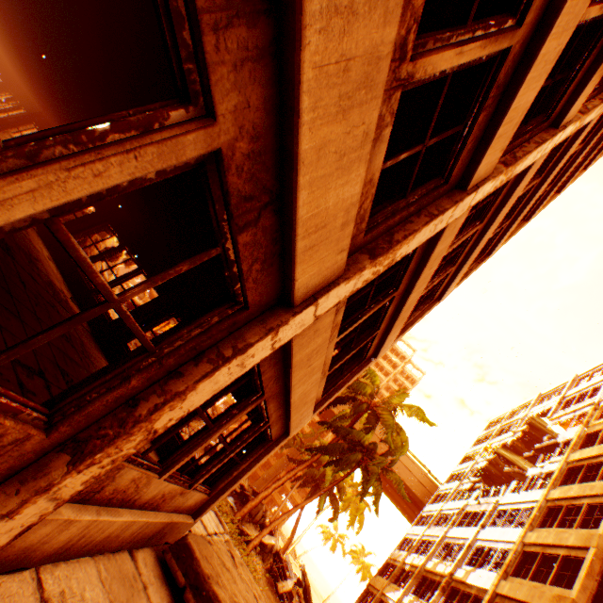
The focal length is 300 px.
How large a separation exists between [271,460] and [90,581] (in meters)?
63.1

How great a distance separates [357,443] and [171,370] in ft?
51.3

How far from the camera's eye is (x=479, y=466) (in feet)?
101

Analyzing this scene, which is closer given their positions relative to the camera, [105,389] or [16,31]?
[105,389]

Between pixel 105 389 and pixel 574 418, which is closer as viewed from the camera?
pixel 105 389

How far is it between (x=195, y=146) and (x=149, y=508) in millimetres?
4668

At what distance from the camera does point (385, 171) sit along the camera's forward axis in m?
5.15

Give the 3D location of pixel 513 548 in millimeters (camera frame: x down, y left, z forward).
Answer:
(13420, -11528, 16359)

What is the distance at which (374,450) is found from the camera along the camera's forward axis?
1600 cm

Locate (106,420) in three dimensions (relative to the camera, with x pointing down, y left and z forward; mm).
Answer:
(858, 1400, 2170)

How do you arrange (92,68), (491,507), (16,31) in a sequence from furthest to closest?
(491,507), (16,31), (92,68)

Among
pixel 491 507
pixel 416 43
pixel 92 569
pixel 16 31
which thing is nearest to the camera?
pixel 416 43

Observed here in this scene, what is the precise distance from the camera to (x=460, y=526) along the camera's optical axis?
2422cm

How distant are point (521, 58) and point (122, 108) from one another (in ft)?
17.2

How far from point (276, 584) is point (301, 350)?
1992 cm

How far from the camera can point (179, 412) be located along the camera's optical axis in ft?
8.09

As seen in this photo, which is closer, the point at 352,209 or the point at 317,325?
the point at 352,209

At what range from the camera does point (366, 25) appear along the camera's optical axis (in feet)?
4.66

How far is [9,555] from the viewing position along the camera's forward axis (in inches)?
89.0

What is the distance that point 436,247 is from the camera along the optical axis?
4.89 meters

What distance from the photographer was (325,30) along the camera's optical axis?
130 cm

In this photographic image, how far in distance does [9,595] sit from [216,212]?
300 centimetres

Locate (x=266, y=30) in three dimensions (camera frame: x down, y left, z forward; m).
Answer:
(-1.14, 0.15, 1.26)
